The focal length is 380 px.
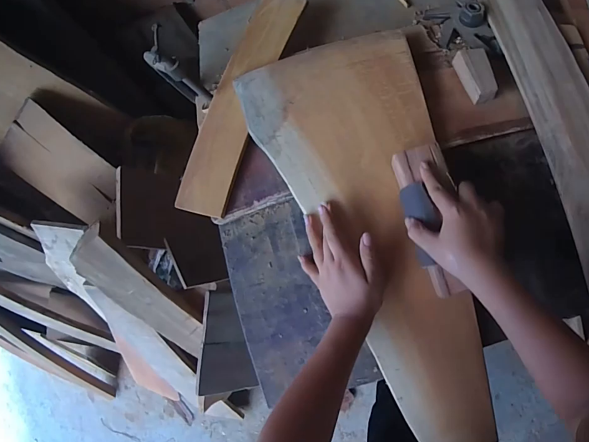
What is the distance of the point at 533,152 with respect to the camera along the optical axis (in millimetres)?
471

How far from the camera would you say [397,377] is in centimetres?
45.0

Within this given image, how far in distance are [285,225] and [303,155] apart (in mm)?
101

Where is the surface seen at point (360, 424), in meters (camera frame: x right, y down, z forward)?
(0.192, 0.690, 1.162)

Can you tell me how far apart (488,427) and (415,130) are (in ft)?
1.37

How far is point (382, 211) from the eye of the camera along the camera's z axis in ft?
1.56

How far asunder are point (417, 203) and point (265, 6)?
0.43 meters

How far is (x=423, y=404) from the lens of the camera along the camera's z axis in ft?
1.43

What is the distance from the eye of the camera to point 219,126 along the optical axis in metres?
0.56

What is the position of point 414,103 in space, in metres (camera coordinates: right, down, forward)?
(0.153, -0.163, 0.485)

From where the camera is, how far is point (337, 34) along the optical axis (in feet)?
1.95

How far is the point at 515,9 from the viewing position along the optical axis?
449 millimetres

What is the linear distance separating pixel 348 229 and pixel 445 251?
0.13 meters

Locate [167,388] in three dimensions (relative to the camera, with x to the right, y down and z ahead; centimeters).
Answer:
(-49.3, 55.8, 123.7)

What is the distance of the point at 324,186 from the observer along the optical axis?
498mm

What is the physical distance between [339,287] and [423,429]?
22.5 centimetres

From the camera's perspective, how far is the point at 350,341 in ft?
1.34

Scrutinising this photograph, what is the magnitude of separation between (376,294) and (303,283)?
0.379 feet
